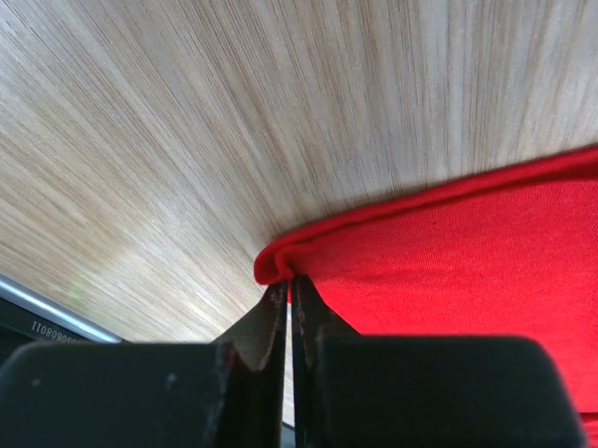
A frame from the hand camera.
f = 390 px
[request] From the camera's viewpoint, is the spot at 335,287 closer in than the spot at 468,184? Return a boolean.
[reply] false
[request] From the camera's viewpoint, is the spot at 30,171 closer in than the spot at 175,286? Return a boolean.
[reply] true
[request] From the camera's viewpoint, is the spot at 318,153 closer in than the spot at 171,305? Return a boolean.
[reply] true
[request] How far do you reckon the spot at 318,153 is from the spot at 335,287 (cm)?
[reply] 7.1 centimetres
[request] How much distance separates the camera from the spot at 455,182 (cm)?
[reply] 10.6 centimetres
